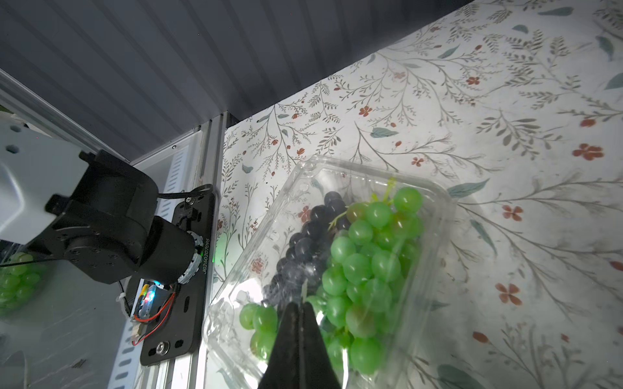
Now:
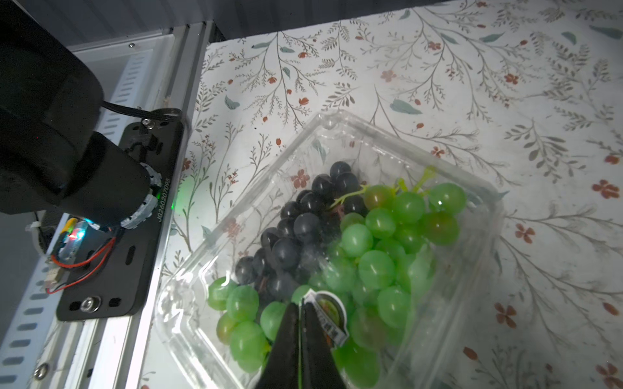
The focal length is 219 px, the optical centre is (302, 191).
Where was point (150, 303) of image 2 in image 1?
[204, 341]
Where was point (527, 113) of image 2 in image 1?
[494, 105]
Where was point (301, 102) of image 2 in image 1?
[298, 153]
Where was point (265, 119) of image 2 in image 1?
[273, 173]
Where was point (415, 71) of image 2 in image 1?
[387, 100]
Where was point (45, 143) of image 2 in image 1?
[127, 230]
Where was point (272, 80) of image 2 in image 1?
[274, 142]
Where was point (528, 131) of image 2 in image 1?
[497, 120]
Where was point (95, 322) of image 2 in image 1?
[167, 363]
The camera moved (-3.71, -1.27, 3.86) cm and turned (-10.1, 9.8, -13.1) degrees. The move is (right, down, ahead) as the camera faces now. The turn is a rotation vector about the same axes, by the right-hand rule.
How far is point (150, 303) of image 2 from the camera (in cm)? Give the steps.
Match in image 1: (204, 341)
Lens distortion: small, but non-square pixels can throw off triangulation
Estimated depth ≈ 18.0 cm
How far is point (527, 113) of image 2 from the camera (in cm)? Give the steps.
Match in image 1: (494, 105)
Lens distortion: small
With the camera's turn undone = (494, 105) rotated by (10.1, -9.8, 13.1) degrees = (462, 112)
Disparity in x = 462 - 527 = -65 px
Pixels from centre = 462 - 302 = 160 px
Depth = (focal length · move right - pixels from centre · move ahead) / disparity = (219 · (-3.71) - 160 · 3.86) / (-65) = (-812.49 - 617.6) / (-65) = -1430.09 / (-65) = 22.0 cm
